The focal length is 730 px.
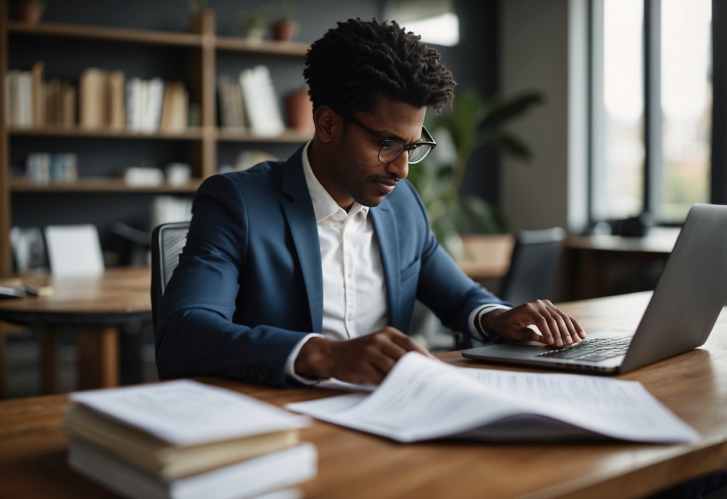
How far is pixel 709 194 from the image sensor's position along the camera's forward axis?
4602 millimetres

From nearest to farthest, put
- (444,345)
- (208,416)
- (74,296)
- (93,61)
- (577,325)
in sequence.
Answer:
(208,416), (577,325), (74,296), (444,345), (93,61)

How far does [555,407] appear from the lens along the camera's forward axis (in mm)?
776

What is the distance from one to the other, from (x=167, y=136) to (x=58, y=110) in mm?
637

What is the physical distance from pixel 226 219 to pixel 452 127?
4.07 metres

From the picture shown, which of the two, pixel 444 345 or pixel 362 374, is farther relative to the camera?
pixel 444 345

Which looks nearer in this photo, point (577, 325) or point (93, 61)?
point (577, 325)

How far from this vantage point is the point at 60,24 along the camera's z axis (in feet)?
14.0

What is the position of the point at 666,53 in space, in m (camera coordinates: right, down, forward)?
(2.05, -1.32, 4.93)

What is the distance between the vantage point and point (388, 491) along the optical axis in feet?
2.06

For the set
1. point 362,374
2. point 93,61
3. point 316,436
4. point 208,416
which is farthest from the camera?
point 93,61

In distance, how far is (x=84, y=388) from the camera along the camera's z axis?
7.38 ft

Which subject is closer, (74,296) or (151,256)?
(151,256)

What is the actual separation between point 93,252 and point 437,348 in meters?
1.59

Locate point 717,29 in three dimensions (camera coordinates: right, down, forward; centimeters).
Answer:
(217, -135, 447)

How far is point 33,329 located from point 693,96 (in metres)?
4.42

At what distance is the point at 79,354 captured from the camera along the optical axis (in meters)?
2.26

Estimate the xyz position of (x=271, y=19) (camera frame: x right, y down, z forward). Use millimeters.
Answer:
(-638, -1599, 5078)

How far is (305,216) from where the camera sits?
142cm

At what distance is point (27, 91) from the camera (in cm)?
421

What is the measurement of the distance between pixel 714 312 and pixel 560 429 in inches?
26.0

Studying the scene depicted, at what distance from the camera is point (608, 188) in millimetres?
5551

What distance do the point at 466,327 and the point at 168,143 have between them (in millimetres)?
3763
